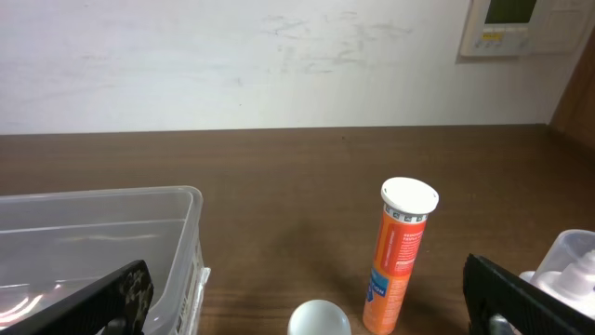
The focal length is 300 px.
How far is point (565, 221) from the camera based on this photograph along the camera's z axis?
0.37 meters

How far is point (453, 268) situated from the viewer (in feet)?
1.02

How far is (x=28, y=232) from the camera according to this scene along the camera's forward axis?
0.853 ft

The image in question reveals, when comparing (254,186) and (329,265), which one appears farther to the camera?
(254,186)

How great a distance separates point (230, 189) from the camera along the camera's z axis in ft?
1.44

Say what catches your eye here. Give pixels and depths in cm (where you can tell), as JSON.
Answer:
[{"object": "round grey cap", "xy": [319, 320], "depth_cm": 24.6}, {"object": "orange tube", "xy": [395, 261], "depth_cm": 20.4}, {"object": "clear white bottle", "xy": [567, 265]}]

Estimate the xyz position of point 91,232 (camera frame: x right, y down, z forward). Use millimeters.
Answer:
(-182, 59, 267)

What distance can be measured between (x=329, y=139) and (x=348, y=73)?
5.13 inches

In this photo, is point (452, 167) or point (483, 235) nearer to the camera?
point (483, 235)

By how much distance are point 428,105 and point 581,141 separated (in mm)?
282

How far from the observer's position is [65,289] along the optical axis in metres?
0.29

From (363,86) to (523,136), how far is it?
33.3 centimetres

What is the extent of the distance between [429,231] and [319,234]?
0.13 metres

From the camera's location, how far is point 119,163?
506mm

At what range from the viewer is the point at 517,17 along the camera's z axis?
0.52 meters

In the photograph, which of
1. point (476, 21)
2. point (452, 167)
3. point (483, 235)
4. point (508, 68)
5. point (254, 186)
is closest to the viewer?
point (483, 235)

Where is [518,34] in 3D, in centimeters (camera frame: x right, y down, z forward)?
(40.2, -23.6, 53.6)

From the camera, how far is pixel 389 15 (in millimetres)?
525
